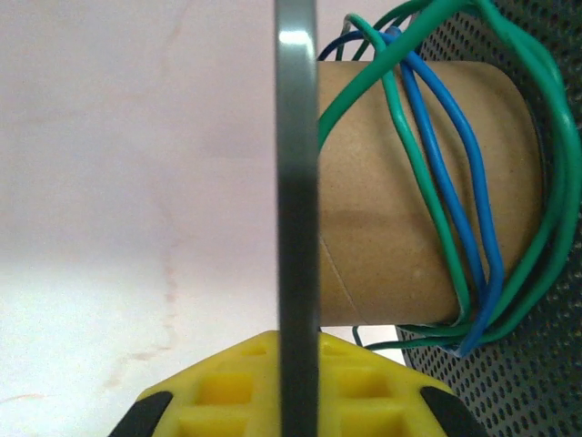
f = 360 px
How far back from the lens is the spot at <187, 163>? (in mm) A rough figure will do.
325

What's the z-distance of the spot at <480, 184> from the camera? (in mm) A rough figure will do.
92

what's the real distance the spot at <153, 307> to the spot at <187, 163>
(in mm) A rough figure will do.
133

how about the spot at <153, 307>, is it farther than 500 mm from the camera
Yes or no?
No

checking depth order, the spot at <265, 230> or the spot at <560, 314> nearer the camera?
spot at <560, 314>

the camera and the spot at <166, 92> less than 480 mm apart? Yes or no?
Yes

